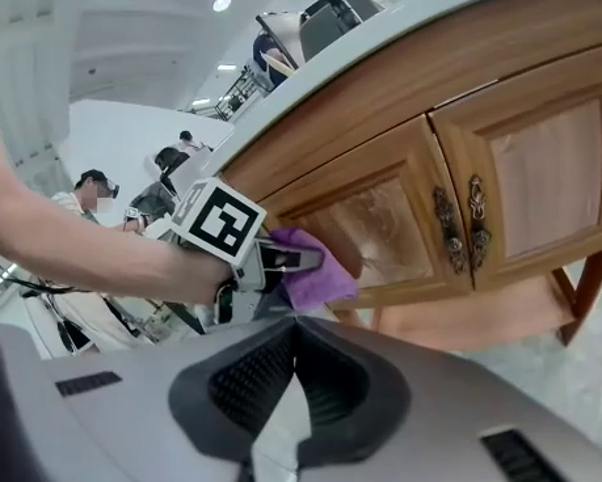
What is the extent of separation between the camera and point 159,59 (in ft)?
10.436

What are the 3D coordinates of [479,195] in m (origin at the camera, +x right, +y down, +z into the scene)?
(0.202, -0.047, 0.177)

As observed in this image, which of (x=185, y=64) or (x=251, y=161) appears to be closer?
(x=251, y=161)

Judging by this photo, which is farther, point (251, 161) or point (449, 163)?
point (251, 161)

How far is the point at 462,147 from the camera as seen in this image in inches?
6.15

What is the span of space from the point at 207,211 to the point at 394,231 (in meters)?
0.231

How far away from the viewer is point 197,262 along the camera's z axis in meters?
0.190

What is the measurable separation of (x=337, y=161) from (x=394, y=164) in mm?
64

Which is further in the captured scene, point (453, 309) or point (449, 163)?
point (453, 309)

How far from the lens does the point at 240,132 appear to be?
0.714 ft

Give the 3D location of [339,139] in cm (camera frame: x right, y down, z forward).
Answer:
(4.3, -11.1, 19.9)

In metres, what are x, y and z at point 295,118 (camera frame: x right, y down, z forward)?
(-0.005, -0.138, 0.198)

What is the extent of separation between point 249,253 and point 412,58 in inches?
9.58

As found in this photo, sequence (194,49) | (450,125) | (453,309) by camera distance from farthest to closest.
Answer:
(194,49) → (453,309) → (450,125)

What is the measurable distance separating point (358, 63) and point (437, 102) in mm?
84

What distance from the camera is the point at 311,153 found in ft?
0.726

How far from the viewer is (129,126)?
2.512 meters

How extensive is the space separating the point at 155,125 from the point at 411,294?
468.4 centimetres

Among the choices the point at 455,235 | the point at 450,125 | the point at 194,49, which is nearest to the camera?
the point at 450,125

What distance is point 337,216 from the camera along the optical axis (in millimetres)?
276

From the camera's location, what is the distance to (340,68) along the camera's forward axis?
14.2 centimetres

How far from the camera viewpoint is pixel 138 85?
3248mm

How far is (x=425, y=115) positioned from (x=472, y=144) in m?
0.059
